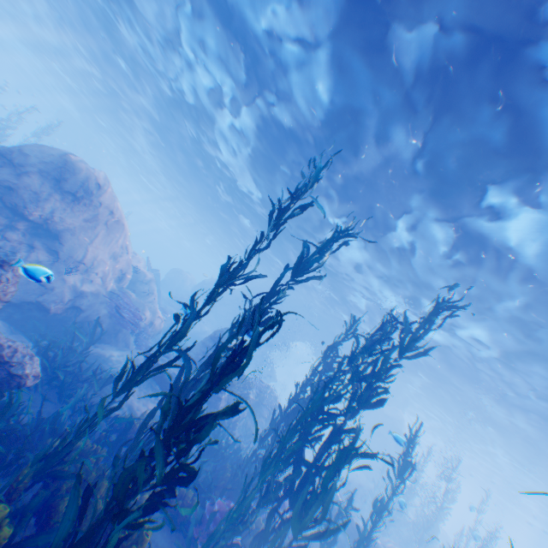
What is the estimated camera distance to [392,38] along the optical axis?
746 centimetres

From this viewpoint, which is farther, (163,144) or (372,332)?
(163,144)

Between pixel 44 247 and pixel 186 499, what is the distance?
10.4 metres

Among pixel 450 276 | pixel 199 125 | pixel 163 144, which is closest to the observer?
pixel 450 276

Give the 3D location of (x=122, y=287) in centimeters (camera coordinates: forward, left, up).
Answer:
(1498, 831, -73)

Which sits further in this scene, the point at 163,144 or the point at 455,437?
the point at 455,437

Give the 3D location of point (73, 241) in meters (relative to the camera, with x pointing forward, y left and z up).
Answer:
(11.42, 8.37, 1.34)

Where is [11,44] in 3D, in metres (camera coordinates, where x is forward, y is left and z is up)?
(35.28, 33.79, 29.49)

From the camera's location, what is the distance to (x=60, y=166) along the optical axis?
10602 millimetres

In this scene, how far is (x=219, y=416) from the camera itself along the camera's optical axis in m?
3.63

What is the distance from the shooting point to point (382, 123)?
9.47 m

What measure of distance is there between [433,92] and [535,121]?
2572 mm

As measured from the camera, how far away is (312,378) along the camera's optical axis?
9.00 meters

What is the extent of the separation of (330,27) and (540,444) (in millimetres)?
27917

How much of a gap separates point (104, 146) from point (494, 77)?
2006 inches

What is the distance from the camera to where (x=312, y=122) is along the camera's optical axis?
11.5 metres

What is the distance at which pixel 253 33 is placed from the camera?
404 inches

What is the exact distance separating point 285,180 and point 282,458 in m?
14.0

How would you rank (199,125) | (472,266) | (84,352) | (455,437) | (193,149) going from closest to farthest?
(84,352) → (472,266) → (199,125) → (193,149) → (455,437)

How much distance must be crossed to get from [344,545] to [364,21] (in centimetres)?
2025

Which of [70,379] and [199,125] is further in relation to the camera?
[199,125]

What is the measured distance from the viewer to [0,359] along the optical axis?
18.4ft

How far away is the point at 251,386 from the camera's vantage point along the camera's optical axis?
1484 cm
